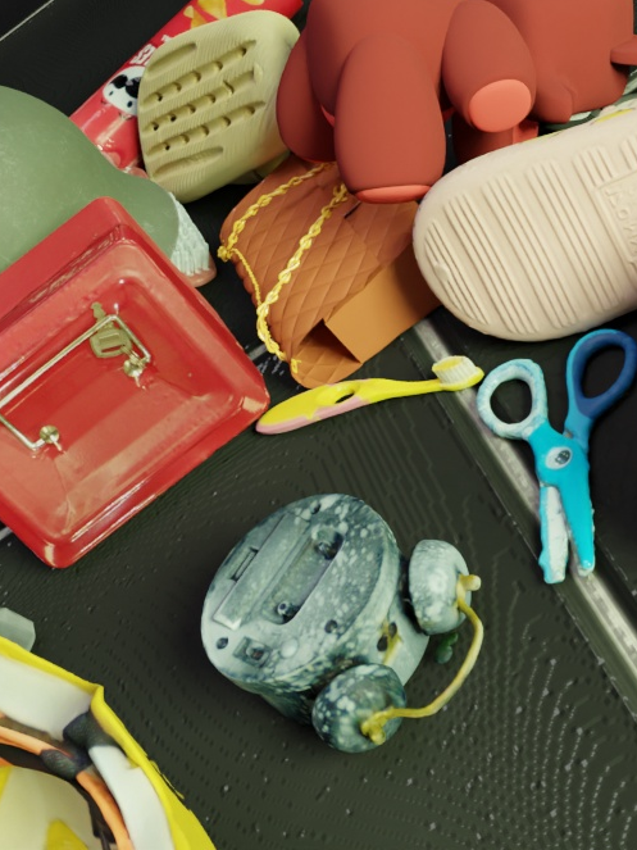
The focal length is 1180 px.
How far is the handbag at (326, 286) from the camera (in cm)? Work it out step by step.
Edge pixels: (263, 178), (391, 342)
Actual size across the view: about 11.9 cm
Size in pixels = sqrt((391 - 263)^2 + (342 - 178)^2) = 208 px
Distance = focal length * actual size / size in pixels = 1180 * 11.9 / 208 = 67.5 cm
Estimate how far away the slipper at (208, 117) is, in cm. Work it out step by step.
Edge pixels: (216, 20), (216, 190)
Actual size across the view: about 11.5 cm
Size in pixels = 190 - 20 = 170 px
Distance = focal length * actual size / size in pixels = 1180 * 11.5 / 170 = 79.8 cm
